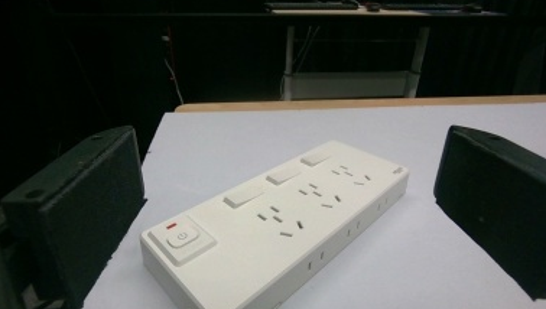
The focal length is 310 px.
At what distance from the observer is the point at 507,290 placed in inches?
7.98

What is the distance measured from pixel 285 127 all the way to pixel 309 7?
1.25 metres

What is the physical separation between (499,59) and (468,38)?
312 millimetres

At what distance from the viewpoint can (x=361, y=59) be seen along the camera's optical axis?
2067 mm

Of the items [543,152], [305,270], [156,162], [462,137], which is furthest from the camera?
[543,152]

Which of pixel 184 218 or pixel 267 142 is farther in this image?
pixel 267 142

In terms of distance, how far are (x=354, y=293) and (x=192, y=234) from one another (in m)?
0.11

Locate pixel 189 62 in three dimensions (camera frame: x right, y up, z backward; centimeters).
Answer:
(-54.1, 59.6, -201.9)

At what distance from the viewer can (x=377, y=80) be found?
6.424 ft

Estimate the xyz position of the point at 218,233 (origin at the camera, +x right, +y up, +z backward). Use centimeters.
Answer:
(-3.6, -5.2, -20.5)

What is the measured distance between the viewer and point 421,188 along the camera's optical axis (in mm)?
309

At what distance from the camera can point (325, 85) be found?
1.93 meters

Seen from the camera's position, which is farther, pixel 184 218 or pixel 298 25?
pixel 298 25

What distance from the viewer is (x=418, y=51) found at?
69.70 inches

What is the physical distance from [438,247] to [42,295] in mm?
247

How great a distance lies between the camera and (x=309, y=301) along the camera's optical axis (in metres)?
0.19

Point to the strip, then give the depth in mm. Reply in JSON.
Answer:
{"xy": [278, 223], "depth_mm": 215}

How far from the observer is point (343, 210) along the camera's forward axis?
231 millimetres
